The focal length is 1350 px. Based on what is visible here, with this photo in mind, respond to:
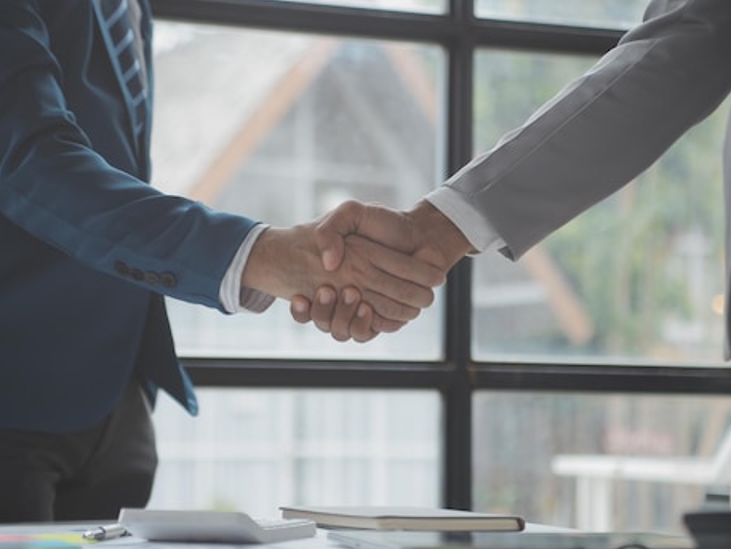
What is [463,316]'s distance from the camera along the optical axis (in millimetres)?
2782

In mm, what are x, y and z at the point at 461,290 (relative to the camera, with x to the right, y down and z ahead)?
(197, 33, 2779)

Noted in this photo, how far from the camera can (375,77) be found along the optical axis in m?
2.87

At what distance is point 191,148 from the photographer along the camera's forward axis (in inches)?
108

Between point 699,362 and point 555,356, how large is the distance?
0.33 m

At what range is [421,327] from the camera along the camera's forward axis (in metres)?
2.83

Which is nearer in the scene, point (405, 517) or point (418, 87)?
point (405, 517)

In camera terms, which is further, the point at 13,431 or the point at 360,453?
the point at 360,453

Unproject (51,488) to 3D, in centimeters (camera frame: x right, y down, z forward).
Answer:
(-41, 28, 175)

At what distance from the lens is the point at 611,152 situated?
1630 millimetres

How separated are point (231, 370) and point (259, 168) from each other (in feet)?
1.44

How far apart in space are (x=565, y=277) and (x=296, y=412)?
0.67 metres

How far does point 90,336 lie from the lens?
5.84 feet

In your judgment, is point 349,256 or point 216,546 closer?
point 216,546

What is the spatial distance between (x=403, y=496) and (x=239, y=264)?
1.21 meters

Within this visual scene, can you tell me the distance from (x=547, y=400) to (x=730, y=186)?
5.19 feet

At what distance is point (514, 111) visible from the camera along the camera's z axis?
2906 mm

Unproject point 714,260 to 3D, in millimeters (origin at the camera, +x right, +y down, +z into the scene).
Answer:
(783, -32, 3040)

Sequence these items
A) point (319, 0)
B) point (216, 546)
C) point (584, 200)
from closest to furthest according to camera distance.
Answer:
point (216, 546), point (584, 200), point (319, 0)

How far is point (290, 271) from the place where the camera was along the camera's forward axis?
1850 mm

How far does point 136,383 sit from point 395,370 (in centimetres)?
93

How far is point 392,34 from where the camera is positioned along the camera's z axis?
2798 mm

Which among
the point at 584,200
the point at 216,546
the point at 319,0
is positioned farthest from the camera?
the point at 319,0
